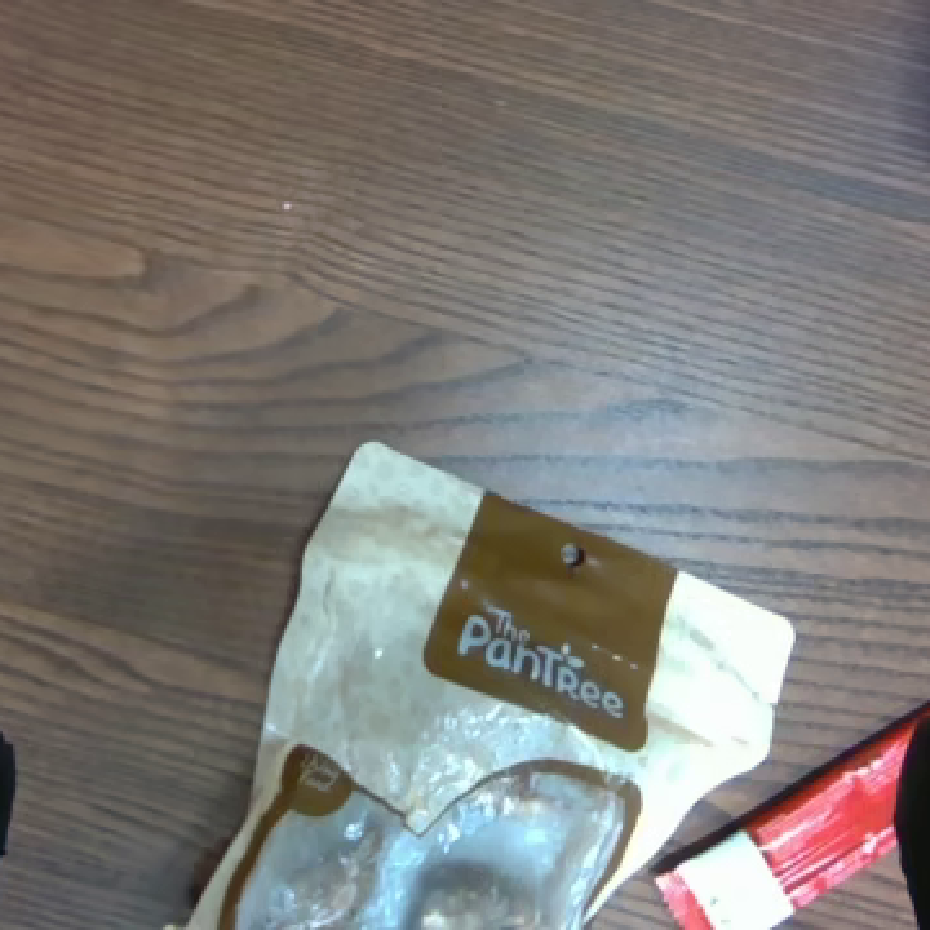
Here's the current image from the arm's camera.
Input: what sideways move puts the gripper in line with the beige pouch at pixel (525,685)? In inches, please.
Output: Right: 1.0 inches
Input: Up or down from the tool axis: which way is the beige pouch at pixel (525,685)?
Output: Down
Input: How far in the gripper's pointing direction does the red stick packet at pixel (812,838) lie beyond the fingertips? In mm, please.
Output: 117 millimetres
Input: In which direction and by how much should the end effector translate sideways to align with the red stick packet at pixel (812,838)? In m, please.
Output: Right: 0.118 metres
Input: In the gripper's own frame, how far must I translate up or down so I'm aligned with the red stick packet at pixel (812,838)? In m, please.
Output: Down: 0.152 metres
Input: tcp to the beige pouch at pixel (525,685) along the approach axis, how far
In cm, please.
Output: 12.2 centimetres
